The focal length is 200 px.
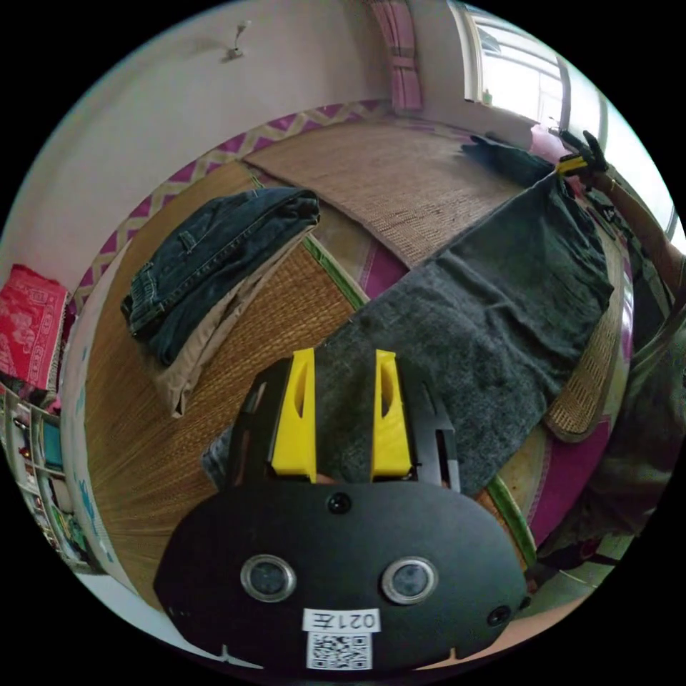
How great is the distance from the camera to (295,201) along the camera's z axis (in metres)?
0.28

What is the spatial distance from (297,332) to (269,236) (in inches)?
6.74

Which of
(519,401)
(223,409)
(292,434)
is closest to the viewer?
(292,434)

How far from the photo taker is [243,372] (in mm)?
242

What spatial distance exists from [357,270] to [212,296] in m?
0.22

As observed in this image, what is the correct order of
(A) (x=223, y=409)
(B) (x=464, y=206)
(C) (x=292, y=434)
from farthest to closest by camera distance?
(B) (x=464, y=206)
(A) (x=223, y=409)
(C) (x=292, y=434)

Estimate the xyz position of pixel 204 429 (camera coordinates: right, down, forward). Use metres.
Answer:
(-0.191, 0.108, 0.220)

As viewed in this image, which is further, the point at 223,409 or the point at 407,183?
the point at 407,183

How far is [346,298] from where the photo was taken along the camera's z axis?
261 mm

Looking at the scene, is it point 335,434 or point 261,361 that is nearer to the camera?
point 335,434

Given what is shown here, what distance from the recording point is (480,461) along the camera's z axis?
0.504ft

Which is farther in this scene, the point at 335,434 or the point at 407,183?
the point at 407,183

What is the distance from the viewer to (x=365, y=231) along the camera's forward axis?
33.4cm

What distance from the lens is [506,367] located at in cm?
18.9

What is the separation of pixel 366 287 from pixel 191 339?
0.854 ft

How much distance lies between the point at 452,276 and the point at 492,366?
0.14m

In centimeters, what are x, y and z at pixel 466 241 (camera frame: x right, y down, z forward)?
(21.1, -19.0, 28.8)

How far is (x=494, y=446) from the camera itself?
0.515ft

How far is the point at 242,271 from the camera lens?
0.26 meters

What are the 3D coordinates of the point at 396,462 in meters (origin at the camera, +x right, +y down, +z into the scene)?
(0.018, 0.039, 0.062)

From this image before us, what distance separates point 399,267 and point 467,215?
22.7cm

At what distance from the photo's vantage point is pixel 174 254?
10.69 inches

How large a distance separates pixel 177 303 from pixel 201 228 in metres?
0.20
